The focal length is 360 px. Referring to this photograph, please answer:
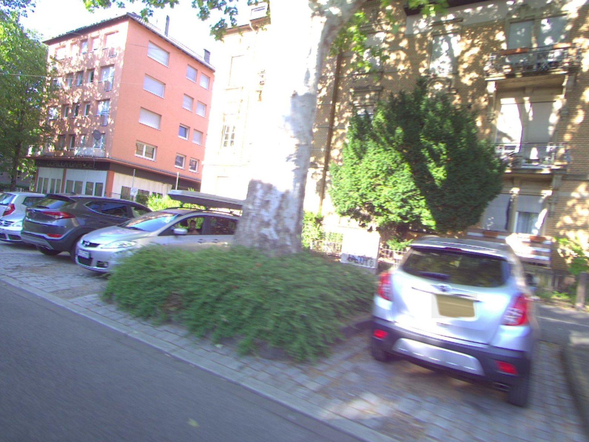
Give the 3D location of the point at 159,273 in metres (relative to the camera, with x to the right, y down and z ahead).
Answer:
(-1.93, 0.73, 5.30)

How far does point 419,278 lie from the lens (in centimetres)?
396

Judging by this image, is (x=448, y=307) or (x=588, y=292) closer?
(x=448, y=307)

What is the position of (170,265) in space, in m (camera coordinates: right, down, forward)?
(-1.79, 0.62, 5.33)

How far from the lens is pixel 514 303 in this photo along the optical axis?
3.45 m

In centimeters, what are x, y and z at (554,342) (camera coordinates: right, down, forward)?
(468, 210, 629)

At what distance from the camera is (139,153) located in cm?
3855

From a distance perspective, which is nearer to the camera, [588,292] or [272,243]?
[272,243]

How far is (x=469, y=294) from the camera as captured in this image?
142 inches

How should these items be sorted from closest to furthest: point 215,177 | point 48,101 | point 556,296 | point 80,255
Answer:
point 80,255 < point 556,296 < point 215,177 < point 48,101

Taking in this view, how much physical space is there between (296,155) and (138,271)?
3.07m

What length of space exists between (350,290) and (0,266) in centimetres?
726

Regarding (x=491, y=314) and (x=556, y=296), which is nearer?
(x=491, y=314)

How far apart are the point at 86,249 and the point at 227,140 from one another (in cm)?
1850

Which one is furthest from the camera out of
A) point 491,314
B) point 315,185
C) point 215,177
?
point 215,177

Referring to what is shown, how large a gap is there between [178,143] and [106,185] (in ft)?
26.5

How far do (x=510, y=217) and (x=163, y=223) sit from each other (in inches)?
456

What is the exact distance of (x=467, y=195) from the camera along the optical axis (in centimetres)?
1105

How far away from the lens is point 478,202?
37.1ft

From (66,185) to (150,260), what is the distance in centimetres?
3496

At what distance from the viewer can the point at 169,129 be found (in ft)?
115

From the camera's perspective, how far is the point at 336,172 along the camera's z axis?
48.7 feet

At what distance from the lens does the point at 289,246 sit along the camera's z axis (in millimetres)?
6198
